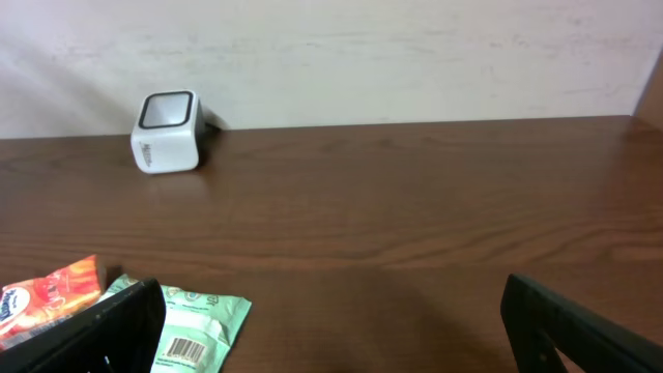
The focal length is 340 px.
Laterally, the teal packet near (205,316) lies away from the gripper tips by 9 centimetres left.
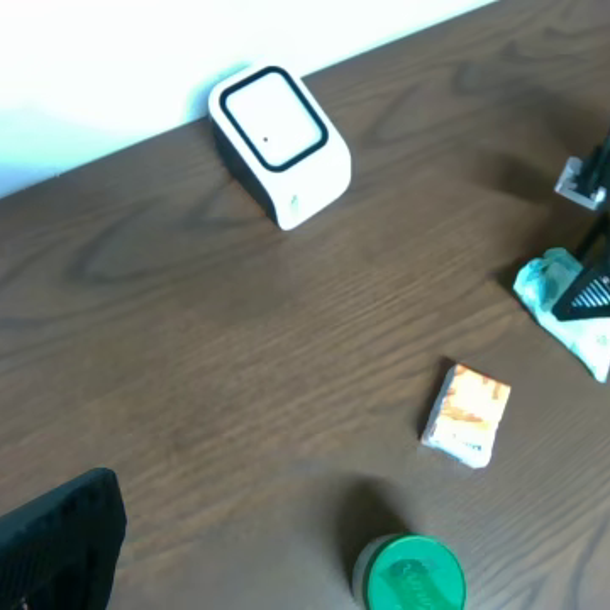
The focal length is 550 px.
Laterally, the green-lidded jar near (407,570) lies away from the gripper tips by 2 centimetres right.
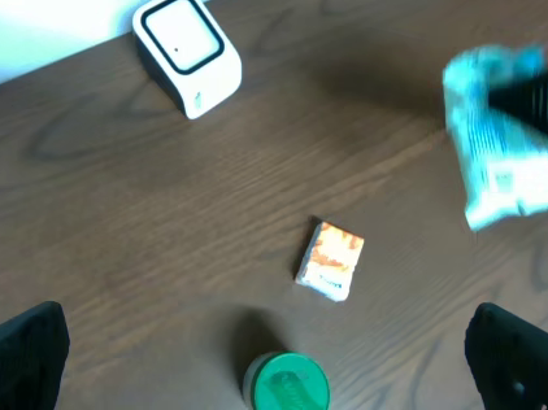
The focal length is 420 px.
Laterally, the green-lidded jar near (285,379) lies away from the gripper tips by 2 centimetres right.
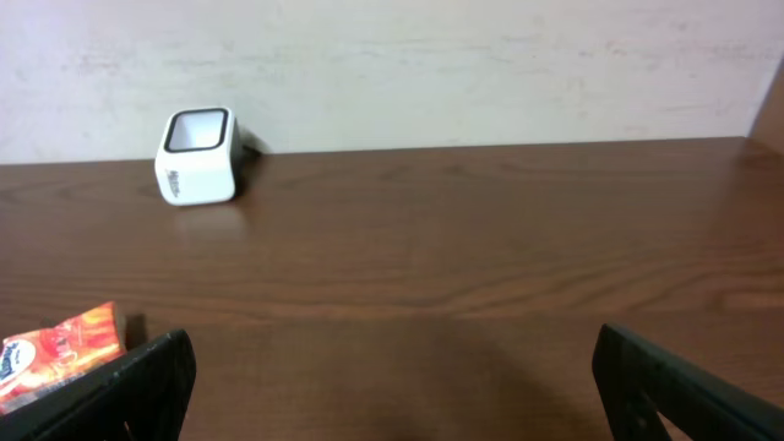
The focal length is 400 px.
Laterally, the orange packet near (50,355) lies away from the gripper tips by 23 centimetres left.
